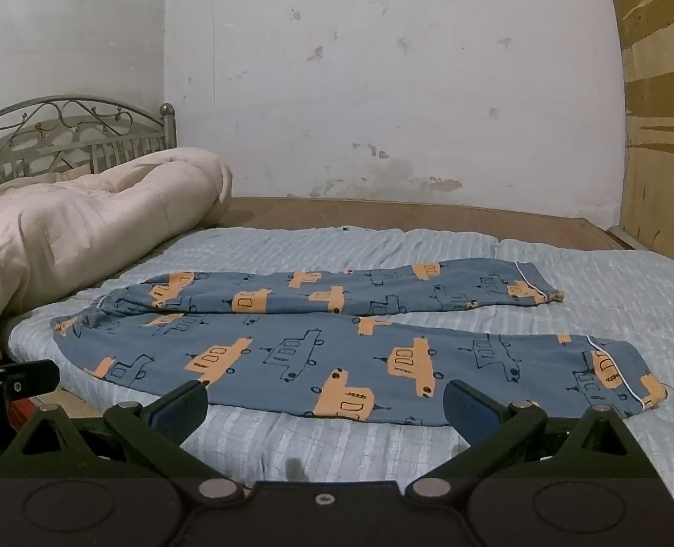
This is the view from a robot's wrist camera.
Give the depth of the point at (508,516) relative to the camera. Use cm. Answer: around 4.3 centimetres
Give the depth of the point at (436,395) relative to the camera. Use cm. Answer: around 25.1 centimetres
Give the depth of the point at (520,183) relative to the camera. Use cm. Answer: around 135.4 centimetres
Give the depth of the point at (405,203) relative to the camera. Use cm. Answer: around 147.4 centimetres
Give the depth of the point at (248,269) relative to the camera. Use cm. Answer: around 60.6 centimetres
Give the depth of the point at (394,310) relative to the camera. Use cm. Answer: around 39.7 centimetres
